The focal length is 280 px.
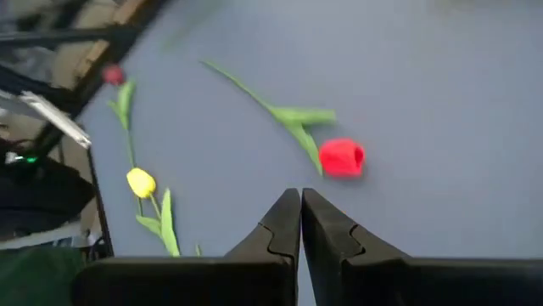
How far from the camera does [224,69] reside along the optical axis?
0.421 m

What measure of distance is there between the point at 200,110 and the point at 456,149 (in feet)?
1.106

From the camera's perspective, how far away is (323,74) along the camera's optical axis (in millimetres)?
328

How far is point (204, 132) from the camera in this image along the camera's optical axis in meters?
0.407

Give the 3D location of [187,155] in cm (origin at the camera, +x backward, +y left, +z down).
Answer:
(-41.5, 13.2, 0.1)

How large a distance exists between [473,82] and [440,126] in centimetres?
4.8

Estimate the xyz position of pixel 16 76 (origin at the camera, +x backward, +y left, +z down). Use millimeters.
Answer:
(-532, 507, -154)

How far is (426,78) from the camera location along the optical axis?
26.7cm

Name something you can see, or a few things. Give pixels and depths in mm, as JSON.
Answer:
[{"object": "red tulip", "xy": [341, 159], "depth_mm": 259}]

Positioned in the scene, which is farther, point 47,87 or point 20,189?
point 20,189

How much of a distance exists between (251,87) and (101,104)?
1.346 ft

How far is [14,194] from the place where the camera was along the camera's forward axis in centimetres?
106.4

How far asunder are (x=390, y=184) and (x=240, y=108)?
8.69 inches

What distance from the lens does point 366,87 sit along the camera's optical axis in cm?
29.6

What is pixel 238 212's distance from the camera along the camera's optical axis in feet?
1.117

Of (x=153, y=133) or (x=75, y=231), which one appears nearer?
(x=153, y=133)

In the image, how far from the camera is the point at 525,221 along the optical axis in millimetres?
204

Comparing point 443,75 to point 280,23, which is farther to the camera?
point 280,23
